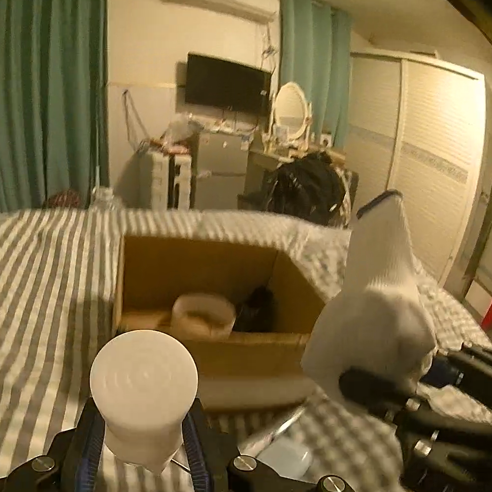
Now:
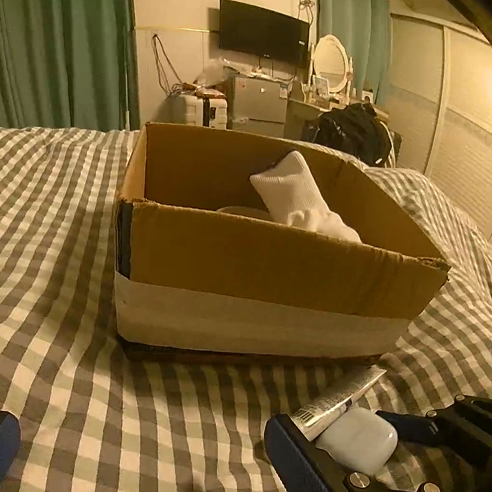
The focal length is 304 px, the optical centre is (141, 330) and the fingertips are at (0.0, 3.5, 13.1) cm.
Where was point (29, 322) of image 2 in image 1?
[59, 398]
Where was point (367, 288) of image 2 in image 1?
[277, 363]
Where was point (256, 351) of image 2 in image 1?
[206, 408]
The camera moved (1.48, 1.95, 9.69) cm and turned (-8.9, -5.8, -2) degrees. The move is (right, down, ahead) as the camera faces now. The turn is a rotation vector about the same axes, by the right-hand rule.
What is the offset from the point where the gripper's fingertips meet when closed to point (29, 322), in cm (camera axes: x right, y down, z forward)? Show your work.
In image 1: (59, 398)
Lens distortion: small
Corrected for the turn = (59, 398) rotated by (8.9, 5.8, 2) degrees = (91, 347)
Shift in x = 91 - 29 = 62 px
Pixels from centre = 91 - 141 = -50 px
Depth = (focal length × move right - pixels from centre × move ahead) / shift = (304 × 1.48 - (-50) × 9.69) / 62 = (449.92 - (-484.5)) / 62 = 934.42 / 62 = 15.1 cm
Right of the camera ≈ -5.9 cm
Down from the camera ≈ -0.4 cm
Offset = (right, down, depth) - fingertips = (-5.9, -0.4, 15.1) - (0.0, 3.5, 13.1) = (-5.9, -3.9, 2.0) cm
Would closing now pinch that exact spot? no
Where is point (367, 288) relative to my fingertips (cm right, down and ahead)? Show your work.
In image 1: (277, 363)
Lens distortion: too large to triangulate
Depth by eye ≈ 13.1 cm
Right of the camera ≈ 12.3 cm
Down from the camera ≈ -2.3 cm
Offset = (right, down, depth) - fingertips = (12.3, -2.3, 13.1) - (0.0, 3.5, 13.1) = (12.3, -5.8, 0.0) cm
Would closing now pinch that exact spot? no
